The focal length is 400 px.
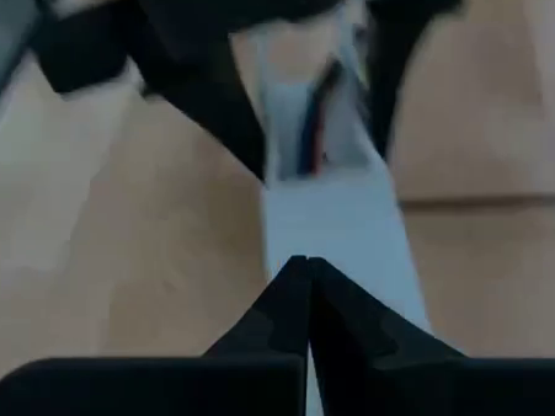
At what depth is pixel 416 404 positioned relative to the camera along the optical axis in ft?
0.142

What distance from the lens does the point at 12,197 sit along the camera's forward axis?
0.876 ft

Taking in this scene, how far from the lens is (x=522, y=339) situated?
0.165 metres

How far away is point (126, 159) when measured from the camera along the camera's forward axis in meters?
0.260

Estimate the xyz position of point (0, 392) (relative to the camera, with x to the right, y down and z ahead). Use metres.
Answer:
(-0.025, 0.017, 0.035)

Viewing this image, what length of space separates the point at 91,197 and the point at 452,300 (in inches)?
8.43

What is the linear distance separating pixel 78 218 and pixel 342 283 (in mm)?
210

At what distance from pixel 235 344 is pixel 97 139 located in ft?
0.829

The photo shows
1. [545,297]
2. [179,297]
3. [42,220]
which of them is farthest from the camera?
[42,220]

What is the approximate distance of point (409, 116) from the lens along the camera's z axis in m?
0.227

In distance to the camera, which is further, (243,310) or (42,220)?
(42,220)

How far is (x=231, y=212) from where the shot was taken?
0.732 ft

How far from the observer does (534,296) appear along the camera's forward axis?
0.561 ft

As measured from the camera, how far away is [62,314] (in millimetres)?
217

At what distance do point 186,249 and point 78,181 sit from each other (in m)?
0.100

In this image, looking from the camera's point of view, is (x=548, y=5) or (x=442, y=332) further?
(x=548, y=5)

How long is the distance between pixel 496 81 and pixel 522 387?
232mm

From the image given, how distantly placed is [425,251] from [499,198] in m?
0.045

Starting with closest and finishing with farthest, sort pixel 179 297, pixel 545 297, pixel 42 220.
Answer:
pixel 545 297, pixel 179 297, pixel 42 220

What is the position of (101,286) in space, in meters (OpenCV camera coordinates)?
(-0.098, 0.044, 0.220)

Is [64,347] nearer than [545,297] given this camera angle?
No

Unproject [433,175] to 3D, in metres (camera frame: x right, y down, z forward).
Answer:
(0.080, -0.017, 0.207)

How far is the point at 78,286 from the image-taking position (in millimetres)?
223
